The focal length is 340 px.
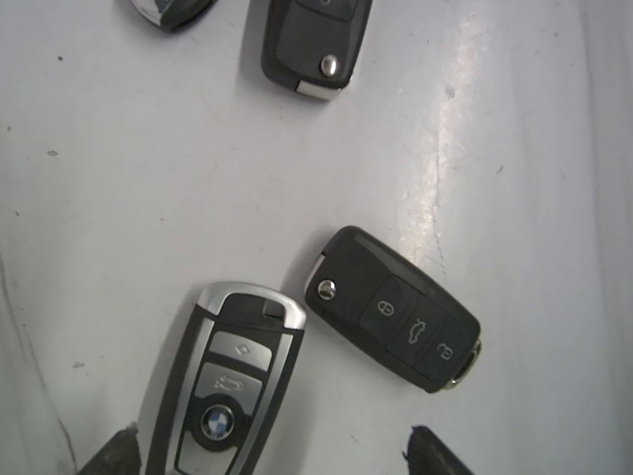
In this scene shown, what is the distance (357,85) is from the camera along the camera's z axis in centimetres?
13.3

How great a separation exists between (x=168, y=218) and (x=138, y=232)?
0.012 meters

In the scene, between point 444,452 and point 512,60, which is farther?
point 512,60

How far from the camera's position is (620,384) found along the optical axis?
162 millimetres

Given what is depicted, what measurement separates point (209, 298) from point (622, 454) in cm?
18.6

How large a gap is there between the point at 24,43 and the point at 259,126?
0.086 metres

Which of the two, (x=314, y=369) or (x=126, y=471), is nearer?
(x=126, y=471)

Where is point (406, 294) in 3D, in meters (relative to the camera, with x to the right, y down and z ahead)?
(0.030, 0.018, 0.122)

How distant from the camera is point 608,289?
16.0 centimetres

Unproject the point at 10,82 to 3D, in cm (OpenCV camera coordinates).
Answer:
(-10.6, -5.0, 10.3)

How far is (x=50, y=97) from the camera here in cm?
10.6

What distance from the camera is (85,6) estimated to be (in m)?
0.109

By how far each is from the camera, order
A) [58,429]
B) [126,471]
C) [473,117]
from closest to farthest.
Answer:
[126,471] → [58,429] → [473,117]

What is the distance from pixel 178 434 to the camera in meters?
0.104

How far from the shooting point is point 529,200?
0.150 m

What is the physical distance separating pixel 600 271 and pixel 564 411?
5.7 cm

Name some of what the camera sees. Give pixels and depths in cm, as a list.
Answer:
- glossy marbled tabletop (33,180): 10.5 cm

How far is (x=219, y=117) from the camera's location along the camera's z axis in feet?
0.396
